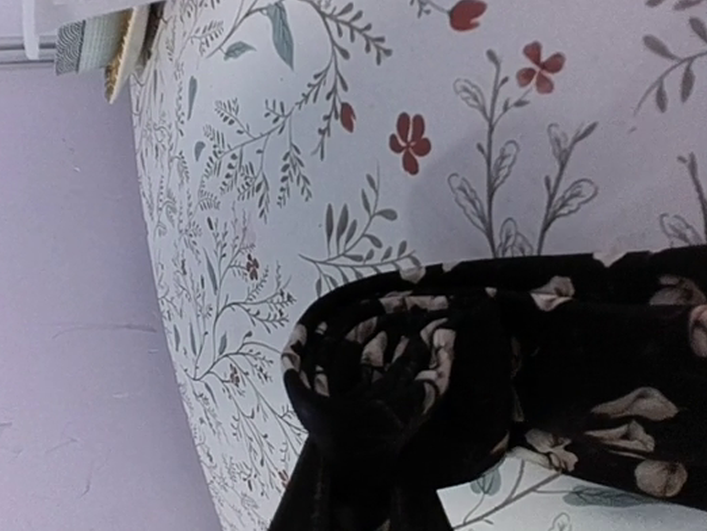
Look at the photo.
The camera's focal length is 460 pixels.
### The cloth seen at column 639, row 374, left of the hand or right of it?
[A] left
[B] right
[B] right

### What depth does the camera see the cloth seen at column 639, row 374 at?
[A] 11.7 centimetres
[B] 33.2 centimetres
[C] 7.0 centimetres
[D] 19.7 centimetres
[C] 7.0 centimetres

